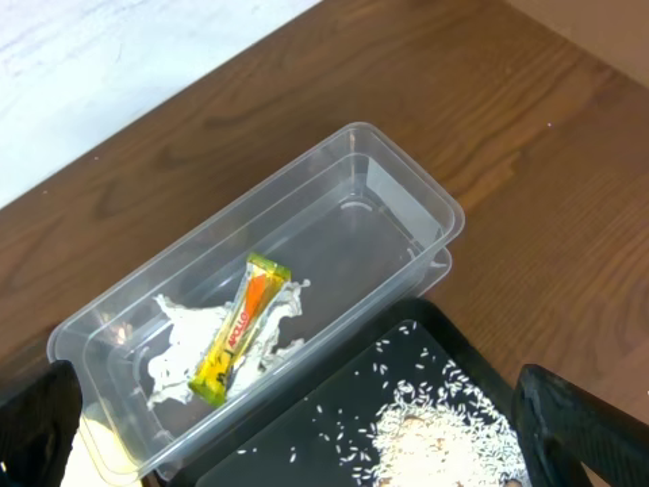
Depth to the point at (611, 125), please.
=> 488 millimetres
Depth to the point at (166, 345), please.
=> 403 millimetres
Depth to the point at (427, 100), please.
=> 521 millimetres
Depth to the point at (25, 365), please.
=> 418 millimetres
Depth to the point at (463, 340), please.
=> 387 millimetres
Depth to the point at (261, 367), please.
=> 386 millimetres
